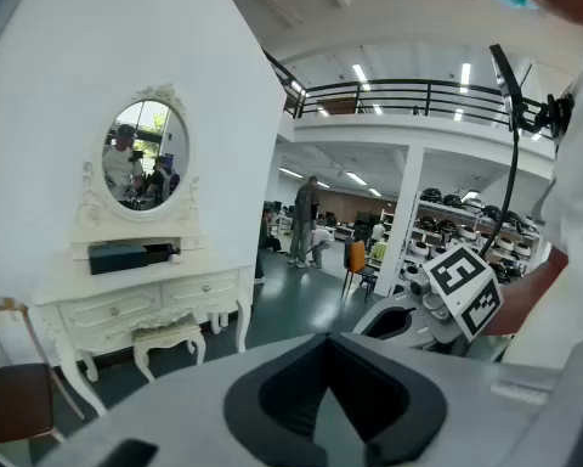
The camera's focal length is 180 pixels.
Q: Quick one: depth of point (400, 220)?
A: roughly 7.5 feet
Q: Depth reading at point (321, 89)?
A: roughly 9.9 feet
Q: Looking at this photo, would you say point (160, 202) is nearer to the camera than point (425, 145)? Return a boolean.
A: true
